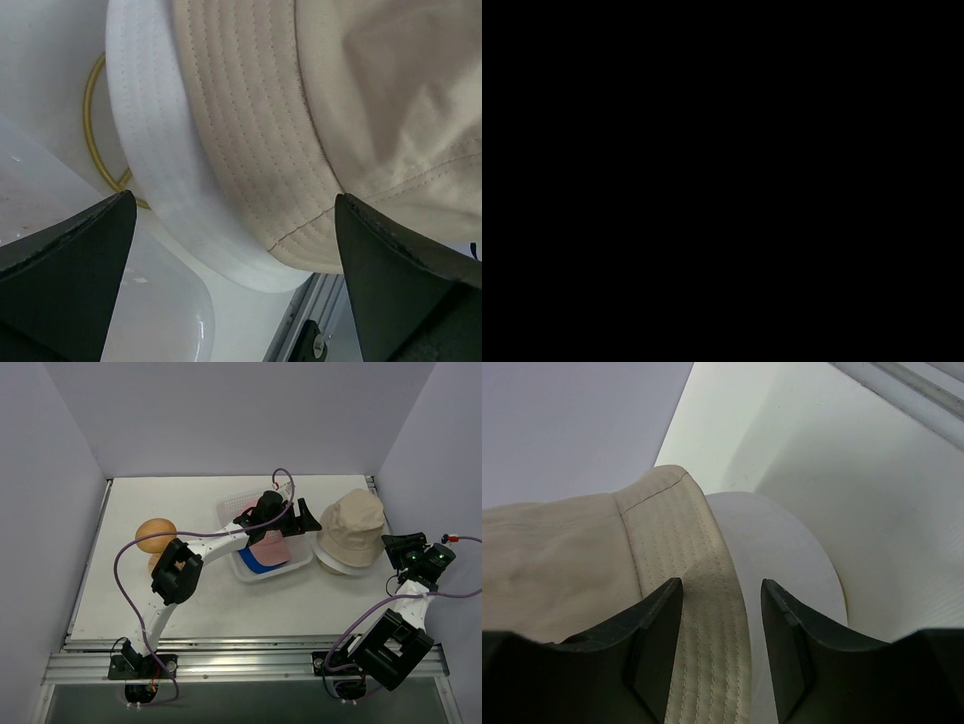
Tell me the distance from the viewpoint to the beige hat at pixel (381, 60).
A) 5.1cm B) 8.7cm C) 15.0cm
C) 15.0cm
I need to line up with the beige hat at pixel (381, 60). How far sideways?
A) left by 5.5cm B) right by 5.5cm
B) right by 5.5cm
